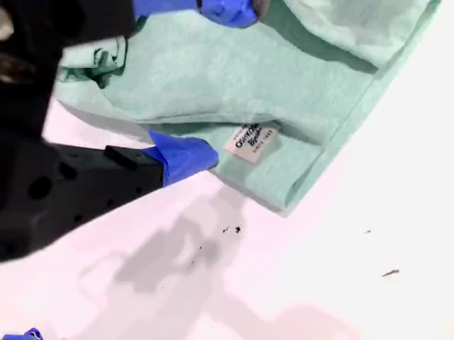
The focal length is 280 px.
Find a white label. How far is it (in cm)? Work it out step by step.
Position in the image: (253, 141)
Opposite edges: (238, 157), (265, 122)
Span in pixels = √((265 − 238)² + (157 − 122)²) = 44 px
Actual span ≈ 1.9 cm
Distance = focal length × actual span ÷ span in pixels = 280 × 1.9 ÷ 44 = 12.1 cm
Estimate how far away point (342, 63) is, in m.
0.117
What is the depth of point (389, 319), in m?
0.098
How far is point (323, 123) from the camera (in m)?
0.114
